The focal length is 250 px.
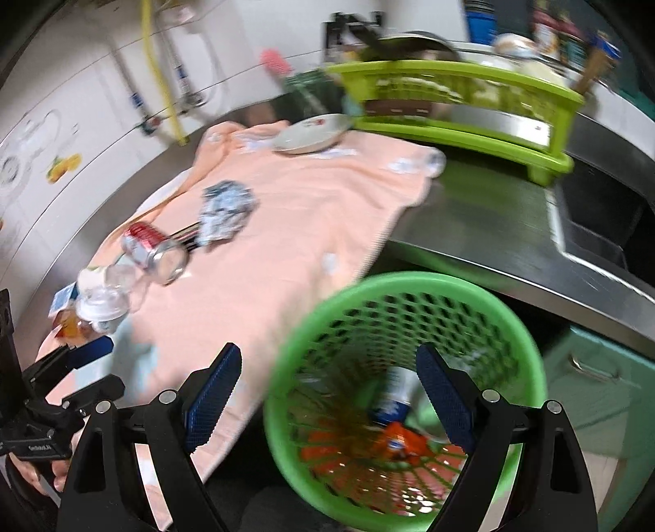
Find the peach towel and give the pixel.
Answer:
[295, 213]

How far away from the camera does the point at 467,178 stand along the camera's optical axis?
1.053 feet

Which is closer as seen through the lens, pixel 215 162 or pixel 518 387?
pixel 518 387

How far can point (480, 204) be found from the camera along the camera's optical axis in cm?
28.1

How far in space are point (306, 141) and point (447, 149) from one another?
0.293 m

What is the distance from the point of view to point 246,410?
8.65 inches

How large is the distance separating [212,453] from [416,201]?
0.374 meters

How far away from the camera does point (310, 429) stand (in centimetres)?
24.9

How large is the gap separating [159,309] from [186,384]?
10.45 inches

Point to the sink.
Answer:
[605,213]

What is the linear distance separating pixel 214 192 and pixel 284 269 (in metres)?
0.158

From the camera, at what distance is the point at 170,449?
45 millimetres

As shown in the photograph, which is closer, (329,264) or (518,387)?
(518,387)

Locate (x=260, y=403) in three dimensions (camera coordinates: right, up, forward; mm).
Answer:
(-68, -130, 231)

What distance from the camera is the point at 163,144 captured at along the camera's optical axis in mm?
488

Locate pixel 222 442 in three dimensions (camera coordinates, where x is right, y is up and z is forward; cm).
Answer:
(-10.3, -16.5, 19.7)

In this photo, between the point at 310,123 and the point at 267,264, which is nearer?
the point at 267,264

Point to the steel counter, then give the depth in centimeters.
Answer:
(491, 217), 26.3 centimeters

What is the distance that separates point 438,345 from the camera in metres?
0.326

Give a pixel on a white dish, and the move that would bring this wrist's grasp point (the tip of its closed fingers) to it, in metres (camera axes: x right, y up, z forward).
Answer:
[311,133], offset (-0.035, 0.370, 0.384)

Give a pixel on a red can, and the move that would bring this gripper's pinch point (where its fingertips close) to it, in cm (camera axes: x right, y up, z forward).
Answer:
(152, 250), offset (-22.1, 7.2, 13.3)

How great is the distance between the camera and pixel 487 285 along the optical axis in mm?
234

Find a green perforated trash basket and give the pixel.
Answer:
(405, 368)
